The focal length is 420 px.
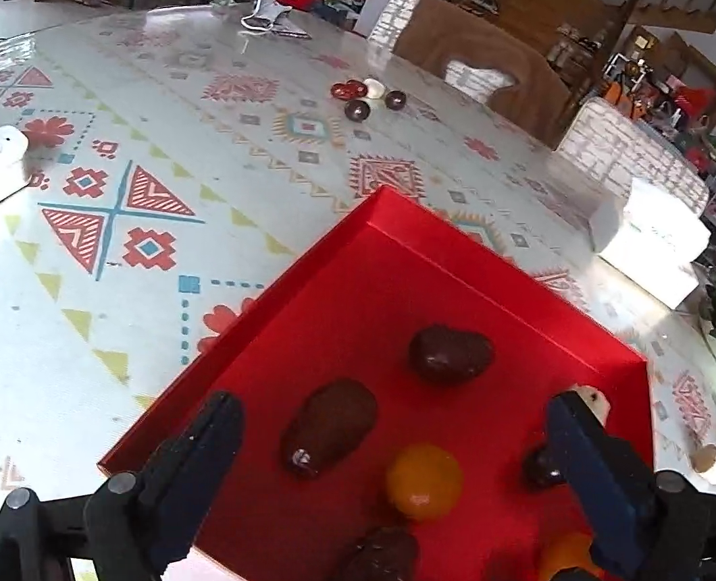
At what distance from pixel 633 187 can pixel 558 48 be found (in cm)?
325.4

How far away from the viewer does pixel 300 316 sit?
216mm

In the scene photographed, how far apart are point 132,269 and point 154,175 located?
0.287 feet

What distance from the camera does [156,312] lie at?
189mm

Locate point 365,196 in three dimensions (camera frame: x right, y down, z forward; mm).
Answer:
(5, -74, 321)

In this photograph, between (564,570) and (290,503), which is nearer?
(564,570)

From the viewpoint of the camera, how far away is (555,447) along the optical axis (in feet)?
0.313

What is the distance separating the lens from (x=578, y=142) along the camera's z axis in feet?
2.611

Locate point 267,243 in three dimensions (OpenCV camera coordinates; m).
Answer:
(-0.055, -0.028, 0.248)

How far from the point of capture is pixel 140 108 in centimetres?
30.0

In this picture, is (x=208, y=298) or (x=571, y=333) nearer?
(x=208, y=298)

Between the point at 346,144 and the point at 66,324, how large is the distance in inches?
11.22

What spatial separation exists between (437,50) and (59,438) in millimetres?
951

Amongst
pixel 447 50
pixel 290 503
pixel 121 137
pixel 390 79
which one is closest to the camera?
pixel 290 503

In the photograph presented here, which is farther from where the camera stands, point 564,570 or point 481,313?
point 481,313

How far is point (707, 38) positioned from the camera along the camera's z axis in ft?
8.587

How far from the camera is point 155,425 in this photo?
0.132 m

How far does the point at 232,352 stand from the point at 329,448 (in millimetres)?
60

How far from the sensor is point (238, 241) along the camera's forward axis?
0.241 meters

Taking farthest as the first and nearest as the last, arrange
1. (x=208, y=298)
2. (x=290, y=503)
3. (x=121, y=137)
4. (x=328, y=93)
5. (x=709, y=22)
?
(x=709, y=22)
(x=328, y=93)
(x=121, y=137)
(x=208, y=298)
(x=290, y=503)

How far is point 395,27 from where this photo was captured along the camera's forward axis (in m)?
0.823

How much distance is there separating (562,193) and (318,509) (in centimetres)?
51.2

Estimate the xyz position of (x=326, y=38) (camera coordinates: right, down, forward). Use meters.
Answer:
(-0.063, -0.430, 0.619)
